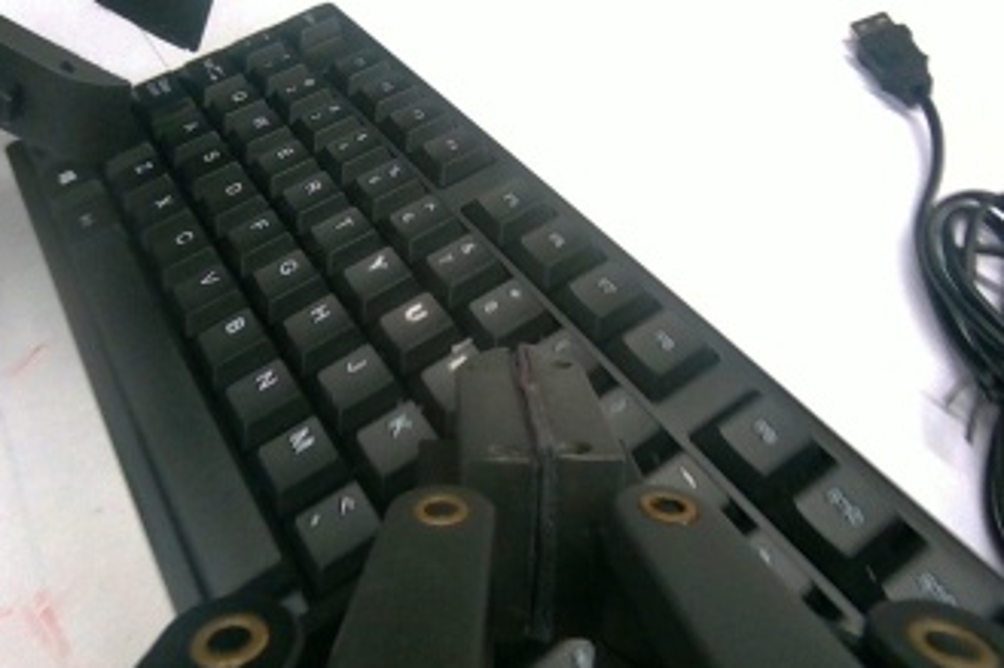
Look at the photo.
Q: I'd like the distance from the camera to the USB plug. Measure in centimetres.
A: 22.2
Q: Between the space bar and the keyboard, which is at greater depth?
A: keyboard
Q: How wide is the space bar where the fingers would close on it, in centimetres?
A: 1.6
